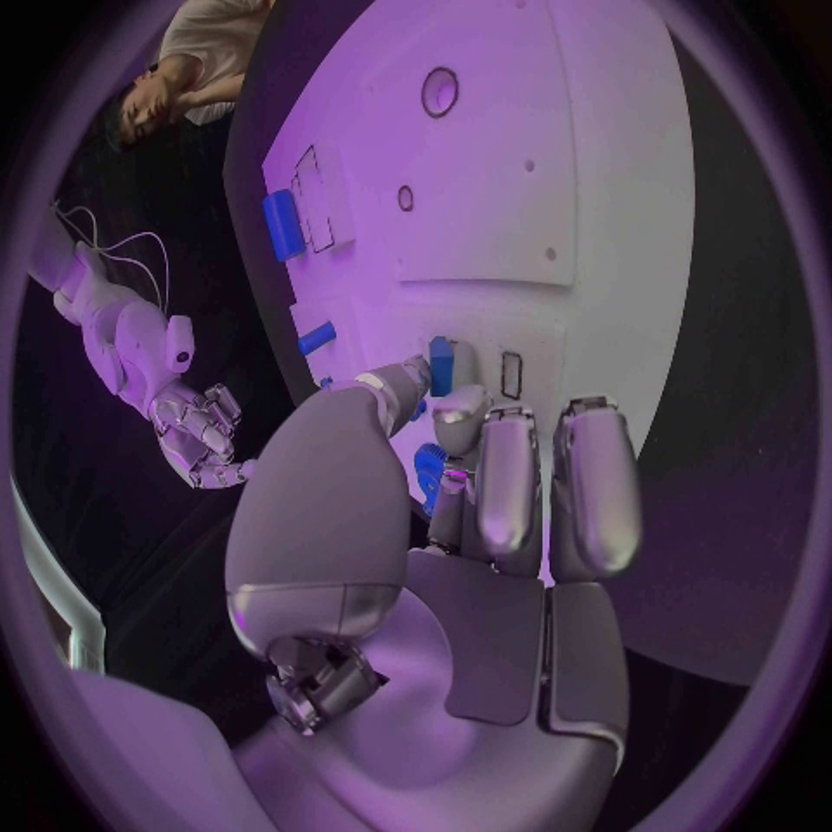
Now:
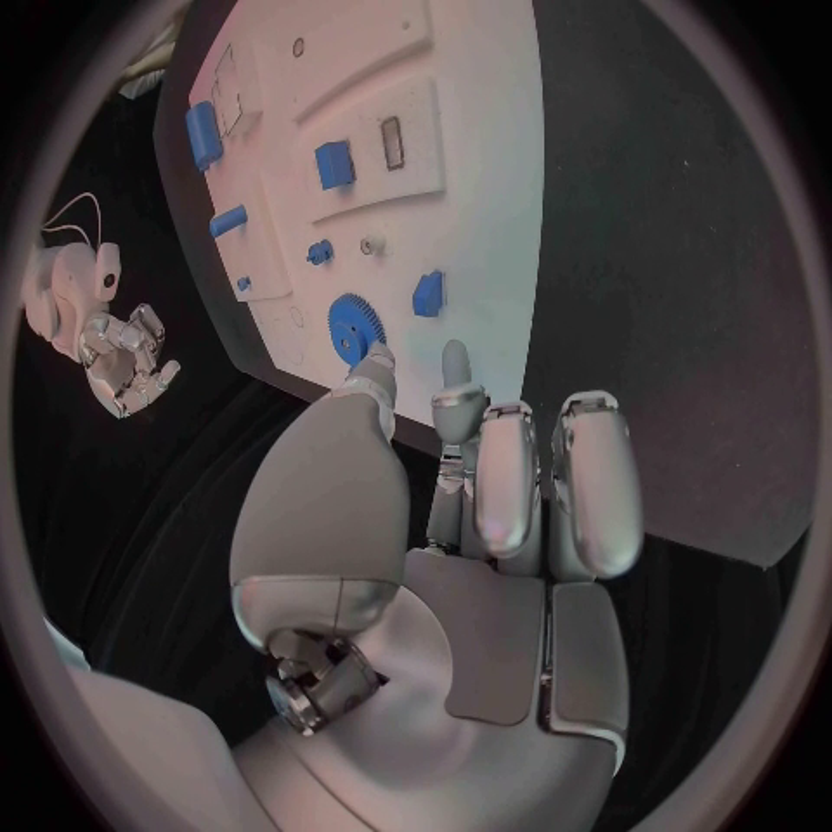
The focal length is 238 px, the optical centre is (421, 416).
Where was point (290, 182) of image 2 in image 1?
[386, 330]
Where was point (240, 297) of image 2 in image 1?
[316, 384]
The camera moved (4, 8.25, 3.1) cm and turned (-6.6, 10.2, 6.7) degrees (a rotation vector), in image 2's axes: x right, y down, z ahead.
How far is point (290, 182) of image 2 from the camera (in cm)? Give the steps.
Match in image 1: (386, 330)
Lens distortion: too large to triangulate
Estimated depth ≈ 14.1 cm
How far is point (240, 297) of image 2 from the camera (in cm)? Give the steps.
Match in image 1: (316, 384)
Lens distortion: too large to triangulate
Estimated depth ≈ 26.0 cm
